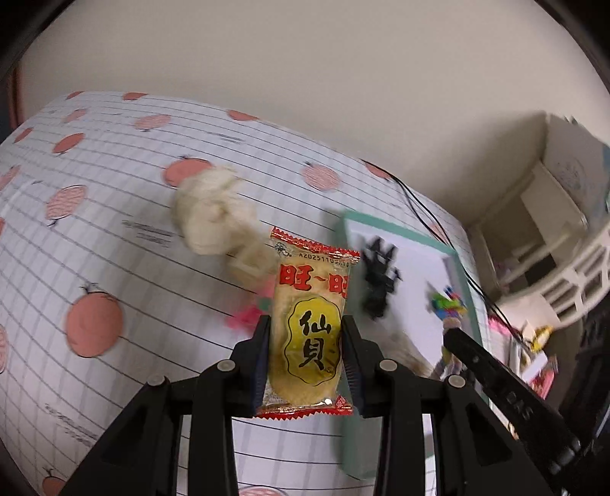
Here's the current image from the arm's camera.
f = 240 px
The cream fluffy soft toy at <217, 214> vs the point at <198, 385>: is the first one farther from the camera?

Yes.

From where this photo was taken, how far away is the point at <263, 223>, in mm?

Close to 263 mm.

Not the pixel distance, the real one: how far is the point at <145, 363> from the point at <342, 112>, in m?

Somewhere around 0.503 m.

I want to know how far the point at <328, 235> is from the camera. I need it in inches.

11.4 in, roughly.

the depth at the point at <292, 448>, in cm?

15.1 cm from the camera.

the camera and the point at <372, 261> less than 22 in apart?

Yes.

